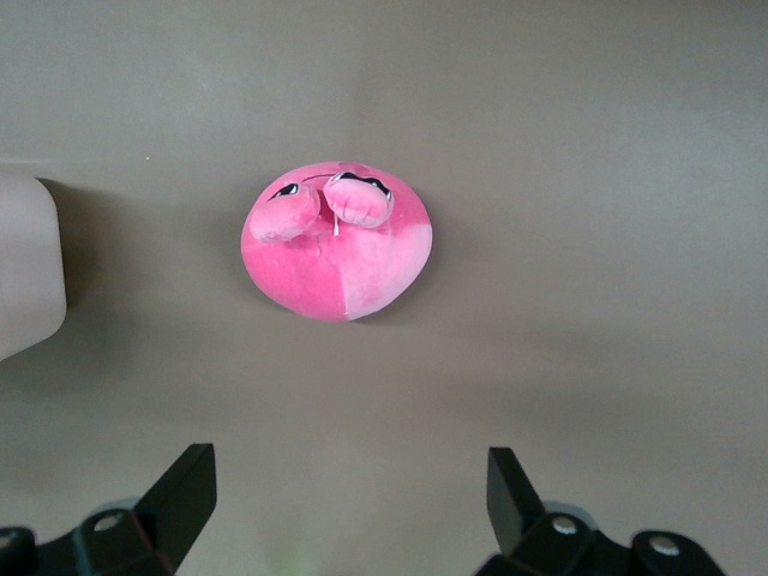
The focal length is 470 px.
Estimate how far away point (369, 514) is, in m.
0.61
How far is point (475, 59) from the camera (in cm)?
49.1
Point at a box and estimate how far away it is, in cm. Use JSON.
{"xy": [27, 270], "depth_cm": 45.4}
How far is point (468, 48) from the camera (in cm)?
48.9
